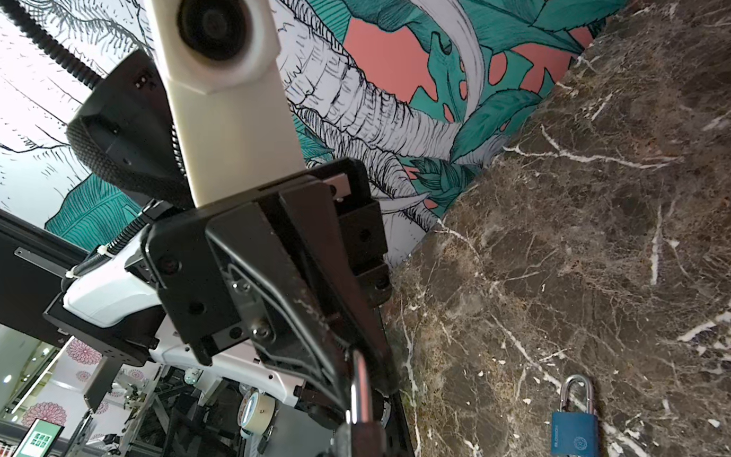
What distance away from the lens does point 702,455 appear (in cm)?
24.5

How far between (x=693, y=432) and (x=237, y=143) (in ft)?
1.17

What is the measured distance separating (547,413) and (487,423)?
2.75 inches

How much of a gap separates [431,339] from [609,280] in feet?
0.81

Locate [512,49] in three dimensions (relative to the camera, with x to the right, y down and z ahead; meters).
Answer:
(0.249, -0.280, 0.647)

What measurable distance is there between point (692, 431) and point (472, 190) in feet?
1.47

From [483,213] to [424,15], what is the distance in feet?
1.02

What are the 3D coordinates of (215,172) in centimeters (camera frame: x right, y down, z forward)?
(-6.1, -2.1, 14.5)

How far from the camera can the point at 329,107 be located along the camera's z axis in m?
0.64

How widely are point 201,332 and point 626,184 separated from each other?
1.504ft

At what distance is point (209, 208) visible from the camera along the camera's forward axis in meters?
0.14

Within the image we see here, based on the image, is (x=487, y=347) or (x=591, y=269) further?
(x=487, y=347)

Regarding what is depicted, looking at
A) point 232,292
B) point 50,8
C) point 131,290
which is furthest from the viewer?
point 50,8

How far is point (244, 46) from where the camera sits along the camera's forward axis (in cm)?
11.7

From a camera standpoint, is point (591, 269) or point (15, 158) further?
point (15, 158)

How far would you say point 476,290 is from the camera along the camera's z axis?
1.679 ft

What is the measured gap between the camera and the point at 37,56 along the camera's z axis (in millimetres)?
555

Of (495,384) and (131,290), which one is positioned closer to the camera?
(131,290)

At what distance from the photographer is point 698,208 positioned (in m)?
0.34

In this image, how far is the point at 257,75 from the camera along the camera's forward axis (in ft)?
0.40

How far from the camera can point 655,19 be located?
518mm

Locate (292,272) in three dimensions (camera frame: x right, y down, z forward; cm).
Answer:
(-2.2, 1.3, 10.9)

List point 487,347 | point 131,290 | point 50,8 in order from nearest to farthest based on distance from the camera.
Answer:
point 131,290, point 487,347, point 50,8
